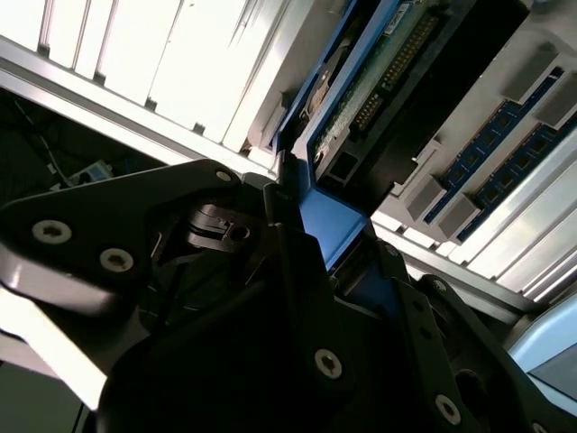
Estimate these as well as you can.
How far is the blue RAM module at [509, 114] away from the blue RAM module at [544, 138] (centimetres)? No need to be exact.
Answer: around 4 centimetres
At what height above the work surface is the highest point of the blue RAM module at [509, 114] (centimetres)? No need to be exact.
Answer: around 3 centimetres
